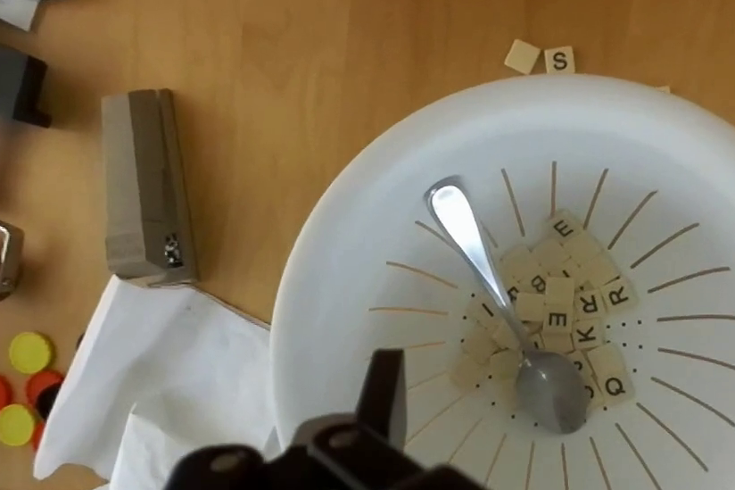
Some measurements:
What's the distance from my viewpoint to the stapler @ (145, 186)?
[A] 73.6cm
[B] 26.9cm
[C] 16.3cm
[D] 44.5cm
[D]
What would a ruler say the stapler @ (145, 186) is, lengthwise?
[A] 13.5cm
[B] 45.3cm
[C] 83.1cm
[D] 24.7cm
[A]
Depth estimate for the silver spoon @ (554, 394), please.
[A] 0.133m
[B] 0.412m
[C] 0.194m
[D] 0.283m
[B]
